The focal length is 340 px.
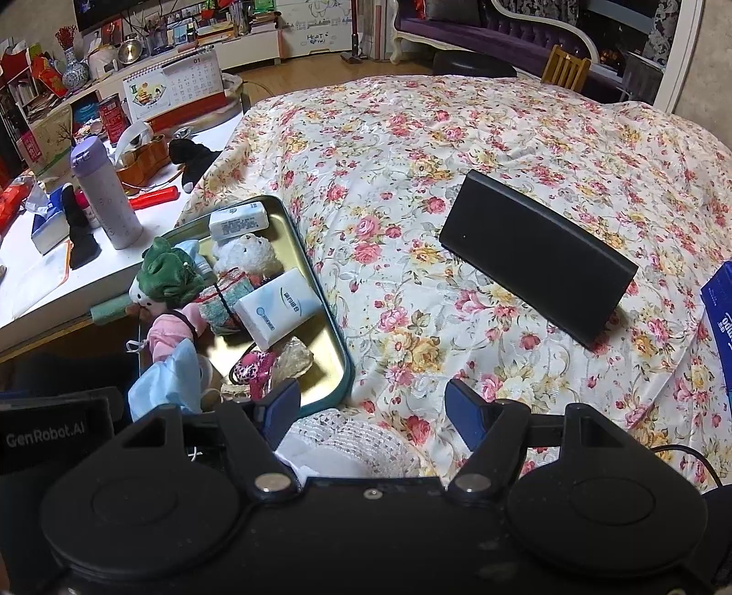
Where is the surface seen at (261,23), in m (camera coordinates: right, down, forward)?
(-0.821, -2.008, 1.741)

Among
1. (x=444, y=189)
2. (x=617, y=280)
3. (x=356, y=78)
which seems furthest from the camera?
(x=356, y=78)

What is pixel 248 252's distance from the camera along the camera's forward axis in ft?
1.147

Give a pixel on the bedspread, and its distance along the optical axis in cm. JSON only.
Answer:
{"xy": [457, 151], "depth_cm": 39.6}

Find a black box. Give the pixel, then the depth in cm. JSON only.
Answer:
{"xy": [535, 256], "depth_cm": 24.5}

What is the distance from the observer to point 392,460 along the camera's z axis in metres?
0.222

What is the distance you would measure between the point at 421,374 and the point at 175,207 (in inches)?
19.47

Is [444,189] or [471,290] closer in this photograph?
[471,290]

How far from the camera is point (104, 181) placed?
351 millimetres

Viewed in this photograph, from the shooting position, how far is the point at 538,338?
0.796ft

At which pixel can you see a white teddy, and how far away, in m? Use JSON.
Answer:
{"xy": [244, 254], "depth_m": 0.347}

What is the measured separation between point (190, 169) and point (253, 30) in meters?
2.171

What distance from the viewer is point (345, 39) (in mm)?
2108

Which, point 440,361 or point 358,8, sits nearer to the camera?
point 440,361

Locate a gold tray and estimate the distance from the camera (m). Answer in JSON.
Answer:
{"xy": [327, 302], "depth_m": 0.334}

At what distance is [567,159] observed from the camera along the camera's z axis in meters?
0.413

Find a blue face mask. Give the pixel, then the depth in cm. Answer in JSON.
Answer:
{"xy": [167, 382], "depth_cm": 22.9}

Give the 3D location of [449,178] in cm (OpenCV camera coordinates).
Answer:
(8.4, -13.9, 36.3)

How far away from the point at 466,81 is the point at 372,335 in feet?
2.150

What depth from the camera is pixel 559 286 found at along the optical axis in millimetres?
235

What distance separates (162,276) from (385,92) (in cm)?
47.6

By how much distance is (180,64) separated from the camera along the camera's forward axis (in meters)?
0.565

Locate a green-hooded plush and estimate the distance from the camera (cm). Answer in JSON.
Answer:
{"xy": [167, 273], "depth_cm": 29.9}
